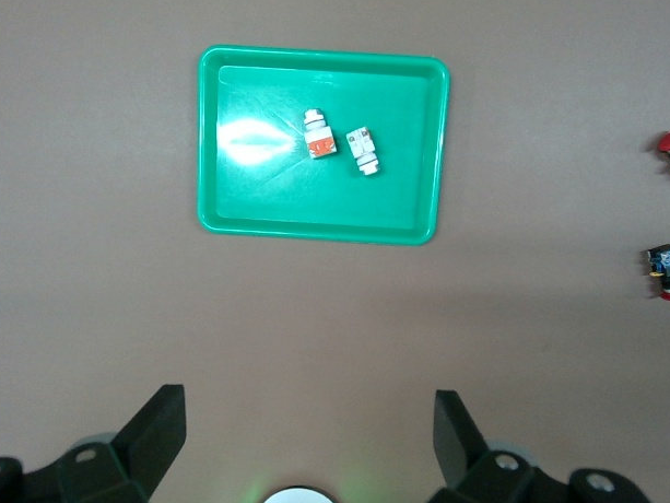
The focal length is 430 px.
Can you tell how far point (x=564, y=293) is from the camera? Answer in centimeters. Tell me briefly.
It's 64.0 cm away.
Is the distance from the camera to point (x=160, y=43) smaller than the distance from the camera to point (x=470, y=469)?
no
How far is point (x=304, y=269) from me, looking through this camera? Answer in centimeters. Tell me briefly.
I'd estimate 63.8 cm.
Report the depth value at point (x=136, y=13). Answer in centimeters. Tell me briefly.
Its depth is about 57.8 cm.
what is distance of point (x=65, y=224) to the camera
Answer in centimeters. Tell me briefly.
The depth is 63.0 cm.
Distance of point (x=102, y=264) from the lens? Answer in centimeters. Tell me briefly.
64.0 cm from the camera.
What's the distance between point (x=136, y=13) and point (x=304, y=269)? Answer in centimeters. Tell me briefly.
It comes to 42.3 cm.
